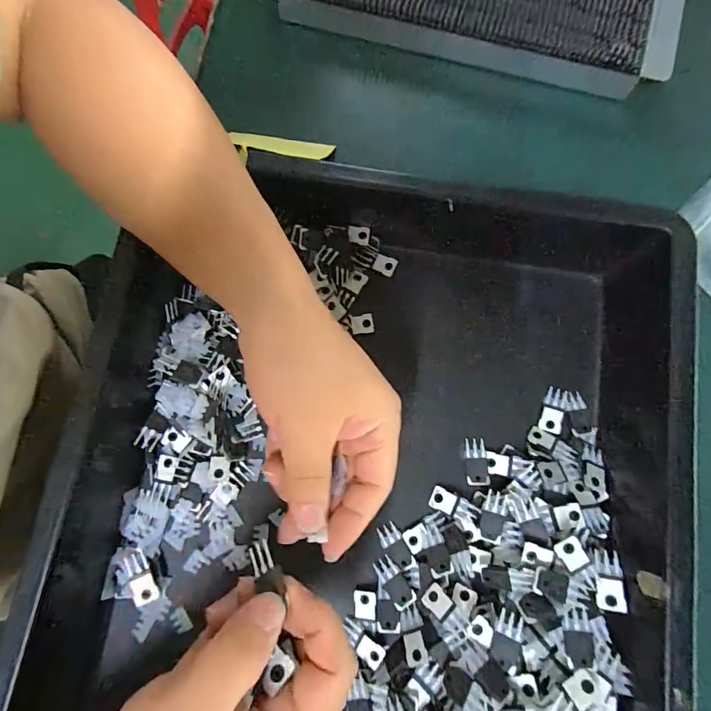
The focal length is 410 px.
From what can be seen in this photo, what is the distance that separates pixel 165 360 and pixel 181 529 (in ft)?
0.404

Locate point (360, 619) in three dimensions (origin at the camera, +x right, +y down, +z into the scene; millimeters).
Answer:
(4, 182, 281)

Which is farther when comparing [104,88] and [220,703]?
[104,88]

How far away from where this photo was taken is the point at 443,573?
0.916ft

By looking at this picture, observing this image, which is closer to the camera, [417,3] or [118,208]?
[118,208]

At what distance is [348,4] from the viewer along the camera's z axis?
36.6 cm

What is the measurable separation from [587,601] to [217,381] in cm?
28.2

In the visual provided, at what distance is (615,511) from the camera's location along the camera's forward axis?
27.6 cm

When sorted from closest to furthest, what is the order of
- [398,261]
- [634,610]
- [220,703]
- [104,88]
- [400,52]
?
[220,703], [104,88], [634,610], [398,261], [400,52]

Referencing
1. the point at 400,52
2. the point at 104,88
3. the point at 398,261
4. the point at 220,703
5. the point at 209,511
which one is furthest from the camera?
the point at 400,52

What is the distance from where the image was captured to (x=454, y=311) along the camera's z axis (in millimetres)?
334

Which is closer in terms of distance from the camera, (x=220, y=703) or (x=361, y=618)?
(x=220, y=703)

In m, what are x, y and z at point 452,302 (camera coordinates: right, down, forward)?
(0.080, -0.044, 0.334)

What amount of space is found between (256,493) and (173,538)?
0.066 m

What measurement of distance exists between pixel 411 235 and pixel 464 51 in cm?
19.9

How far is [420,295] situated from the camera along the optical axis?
1.100 feet

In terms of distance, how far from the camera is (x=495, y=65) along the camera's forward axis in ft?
1.236

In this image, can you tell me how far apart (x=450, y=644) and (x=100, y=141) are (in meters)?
0.372

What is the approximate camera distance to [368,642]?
0.899 ft

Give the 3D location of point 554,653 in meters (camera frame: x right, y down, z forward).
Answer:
(0.121, 0.181, 0.247)

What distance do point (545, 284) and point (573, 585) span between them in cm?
21.1

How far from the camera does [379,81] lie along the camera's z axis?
1.333 feet

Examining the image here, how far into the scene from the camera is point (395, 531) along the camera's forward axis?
0.970 ft
